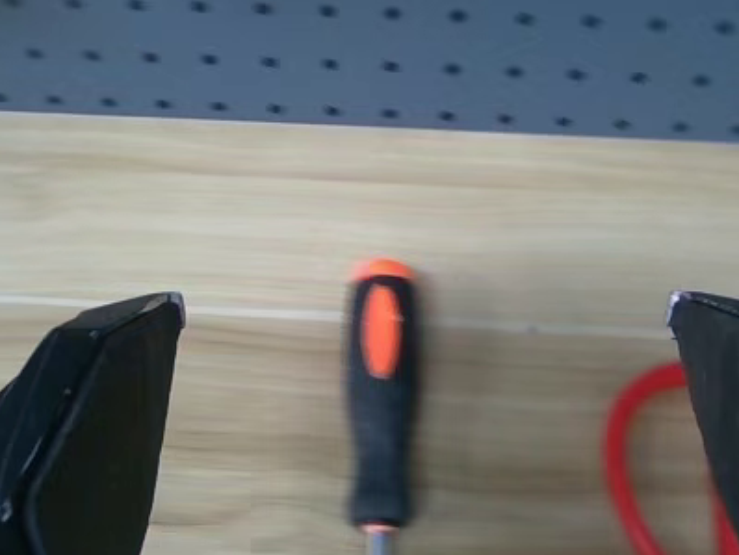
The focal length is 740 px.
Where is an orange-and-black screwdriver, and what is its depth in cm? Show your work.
Location: (383, 305)
Edge pixels: (353, 436), (411, 436)
Apparent size = 411 - 353 = 58 px
True size: about 1.7 cm
Distance = focal length * true size / apparent size = 740 * 1.7 / 58 = 21.7 cm
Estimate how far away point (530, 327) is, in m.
0.25
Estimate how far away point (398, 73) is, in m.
0.29
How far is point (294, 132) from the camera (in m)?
0.31
